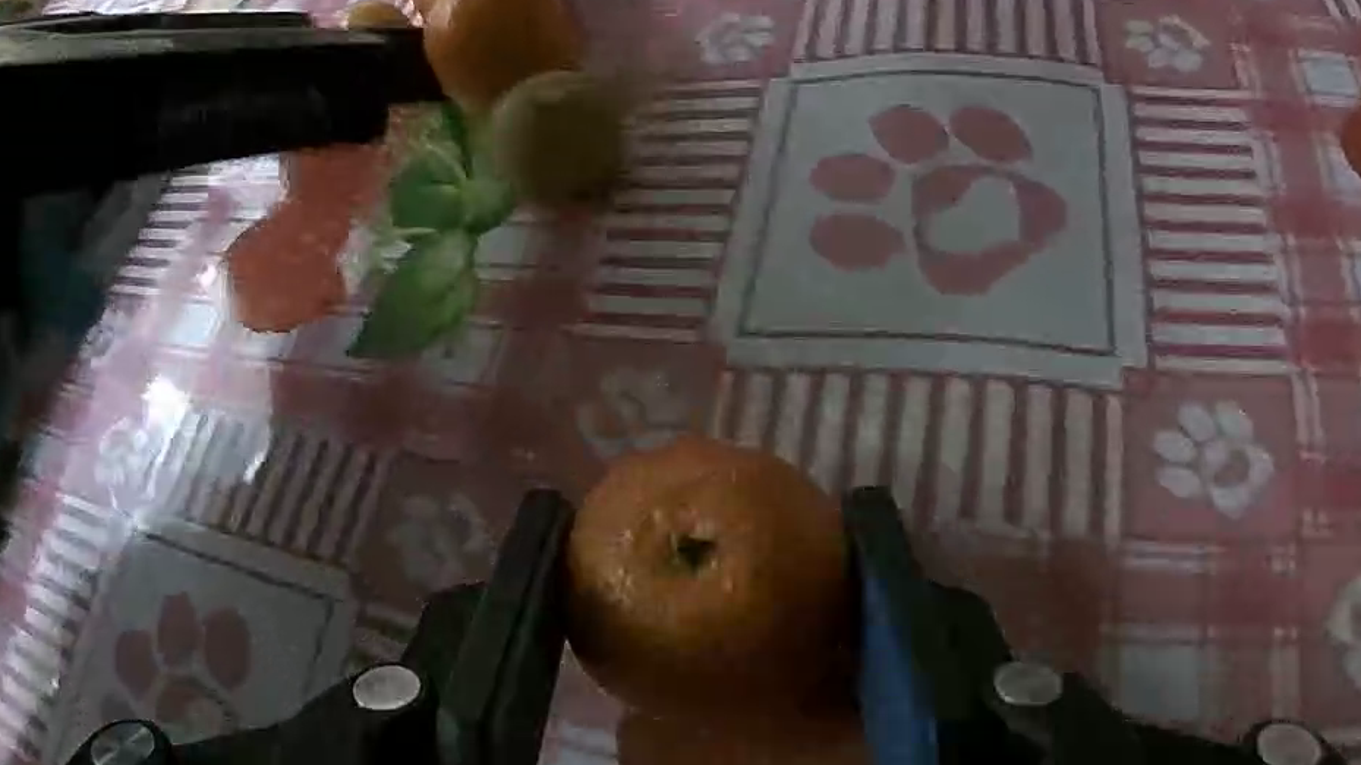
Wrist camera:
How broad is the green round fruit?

Somewhere near 2.8cm.

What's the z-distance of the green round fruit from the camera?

About 17.4cm.

